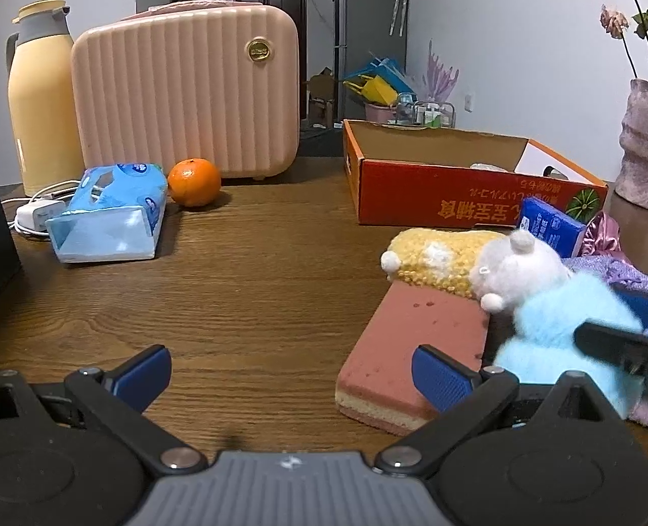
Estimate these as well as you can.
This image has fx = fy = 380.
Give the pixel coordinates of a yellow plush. (436,256)
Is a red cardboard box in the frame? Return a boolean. True
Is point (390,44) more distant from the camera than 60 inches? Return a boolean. True
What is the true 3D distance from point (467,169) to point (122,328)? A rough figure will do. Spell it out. Fourteen inches.
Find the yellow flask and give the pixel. (42,95)
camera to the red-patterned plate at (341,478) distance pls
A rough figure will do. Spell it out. Not in view.
